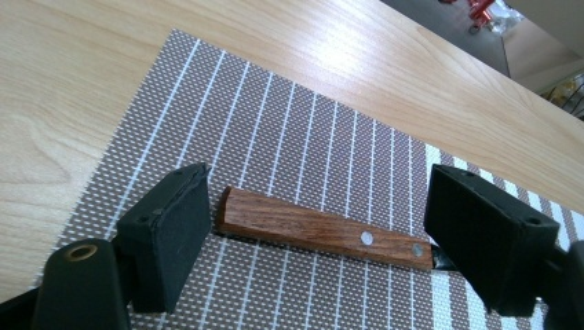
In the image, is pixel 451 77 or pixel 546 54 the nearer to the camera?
pixel 451 77

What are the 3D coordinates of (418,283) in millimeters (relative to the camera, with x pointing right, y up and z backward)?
(61, -57, -143)

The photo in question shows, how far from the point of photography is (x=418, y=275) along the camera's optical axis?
14.5cm

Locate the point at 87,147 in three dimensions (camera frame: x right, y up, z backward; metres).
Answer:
(-0.076, 0.007, -0.110)

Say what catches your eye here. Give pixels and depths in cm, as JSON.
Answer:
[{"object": "striped placemat", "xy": [289, 131], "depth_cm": 14.9}]

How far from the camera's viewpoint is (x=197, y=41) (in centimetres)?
14.8

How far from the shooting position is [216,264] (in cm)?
11.2

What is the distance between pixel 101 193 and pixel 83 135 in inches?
0.95

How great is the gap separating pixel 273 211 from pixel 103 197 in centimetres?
6.1

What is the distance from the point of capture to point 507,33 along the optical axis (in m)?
1.903

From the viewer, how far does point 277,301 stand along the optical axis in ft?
0.377

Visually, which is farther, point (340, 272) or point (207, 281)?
point (340, 272)

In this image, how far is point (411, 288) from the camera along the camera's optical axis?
0.461ft

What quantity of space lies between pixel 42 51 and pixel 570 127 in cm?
39.4

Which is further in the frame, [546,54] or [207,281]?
[546,54]

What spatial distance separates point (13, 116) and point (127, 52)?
49mm

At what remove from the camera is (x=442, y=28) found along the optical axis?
1.675 meters

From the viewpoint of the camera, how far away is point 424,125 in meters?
0.193
